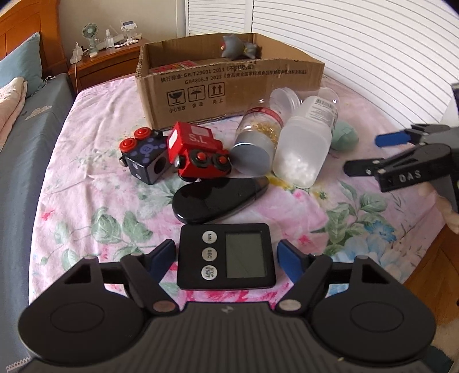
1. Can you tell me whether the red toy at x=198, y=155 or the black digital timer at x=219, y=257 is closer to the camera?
black digital timer
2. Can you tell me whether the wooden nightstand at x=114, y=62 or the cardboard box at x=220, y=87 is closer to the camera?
cardboard box
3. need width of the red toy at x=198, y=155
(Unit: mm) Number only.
52
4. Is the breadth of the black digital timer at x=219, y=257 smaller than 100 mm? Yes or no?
Yes.
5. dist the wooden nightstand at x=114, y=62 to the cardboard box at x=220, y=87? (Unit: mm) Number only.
980
